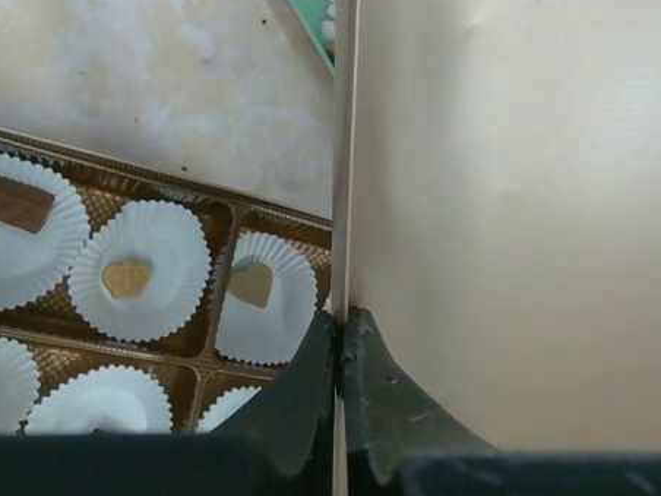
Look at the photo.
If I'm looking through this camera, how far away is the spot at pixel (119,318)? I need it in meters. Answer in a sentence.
Seen from the camera, the spot at pixel (119,318) lies at a depth of 0.37 meters.
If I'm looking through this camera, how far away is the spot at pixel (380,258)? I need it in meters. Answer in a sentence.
Seen from the camera, the spot at pixel (380,258) lies at a depth of 0.14 meters.
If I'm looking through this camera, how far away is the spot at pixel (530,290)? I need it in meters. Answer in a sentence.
Seen from the camera, the spot at pixel (530,290) lies at a depth of 0.14 meters.
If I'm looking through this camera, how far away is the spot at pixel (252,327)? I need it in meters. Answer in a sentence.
Seen from the camera, the spot at pixel (252,327) lies at a depth of 0.40 meters.
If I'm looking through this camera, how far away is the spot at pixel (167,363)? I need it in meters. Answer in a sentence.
Seen from the camera, the spot at pixel (167,363) lies at a depth of 0.37 meters.
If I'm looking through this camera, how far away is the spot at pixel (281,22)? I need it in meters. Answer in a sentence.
Seen from the camera, the spot at pixel (281,22) lies at a depth of 0.45 meters.
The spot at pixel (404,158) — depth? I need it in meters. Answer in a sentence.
The spot at pixel (404,158) lies at roughly 0.12 meters from the camera.
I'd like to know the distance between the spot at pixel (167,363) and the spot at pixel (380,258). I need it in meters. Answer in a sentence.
A straight line from the spot at pixel (167,363) to the spot at pixel (380,258) would be 0.26 meters long.
